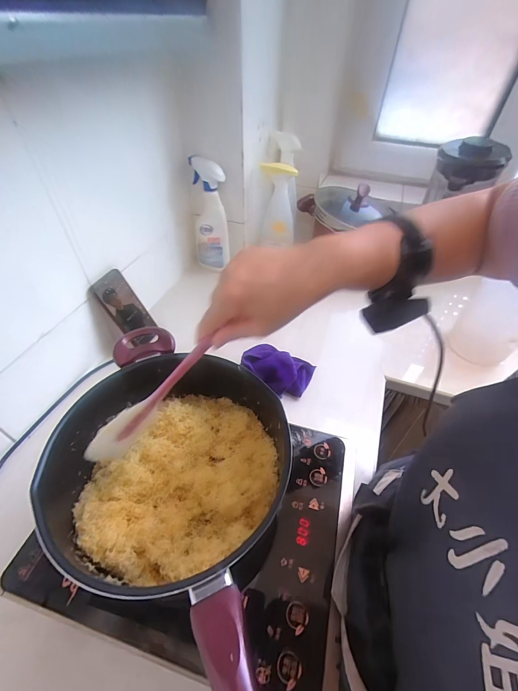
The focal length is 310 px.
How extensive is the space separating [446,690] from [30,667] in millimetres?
504

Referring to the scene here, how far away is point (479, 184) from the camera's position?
0.697 m

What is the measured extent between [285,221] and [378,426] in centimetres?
56.0

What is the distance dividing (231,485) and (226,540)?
55mm

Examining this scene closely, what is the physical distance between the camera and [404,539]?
0.248 meters

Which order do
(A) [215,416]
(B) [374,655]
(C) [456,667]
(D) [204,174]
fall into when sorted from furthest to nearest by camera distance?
(D) [204,174] → (A) [215,416] → (B) [374,655] → (C) [456,667]

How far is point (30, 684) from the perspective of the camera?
1.255 feet

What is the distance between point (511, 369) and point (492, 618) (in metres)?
0.570

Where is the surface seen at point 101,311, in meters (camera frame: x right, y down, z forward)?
(-0.307, -0.067, 0.602)

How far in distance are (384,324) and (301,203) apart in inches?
29.92

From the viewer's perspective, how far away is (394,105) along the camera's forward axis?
1.018 m

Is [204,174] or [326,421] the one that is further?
[204,174]

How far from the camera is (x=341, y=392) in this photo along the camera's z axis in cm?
64.7

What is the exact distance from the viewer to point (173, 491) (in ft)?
1.224

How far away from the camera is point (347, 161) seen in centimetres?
108.3

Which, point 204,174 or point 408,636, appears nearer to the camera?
point 408,636

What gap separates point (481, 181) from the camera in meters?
0.693

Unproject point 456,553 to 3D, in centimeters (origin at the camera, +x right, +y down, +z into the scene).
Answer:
(11.9, 12.6, 18.6)

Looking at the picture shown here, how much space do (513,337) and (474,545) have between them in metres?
0.538

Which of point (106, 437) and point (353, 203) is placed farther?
point (353, 203)

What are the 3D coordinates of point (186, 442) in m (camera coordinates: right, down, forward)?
(-0.093, 0.124, 0.393)

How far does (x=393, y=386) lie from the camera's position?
0.655m

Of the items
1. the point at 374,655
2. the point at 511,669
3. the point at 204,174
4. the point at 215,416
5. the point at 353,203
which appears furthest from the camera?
the point at 353,203
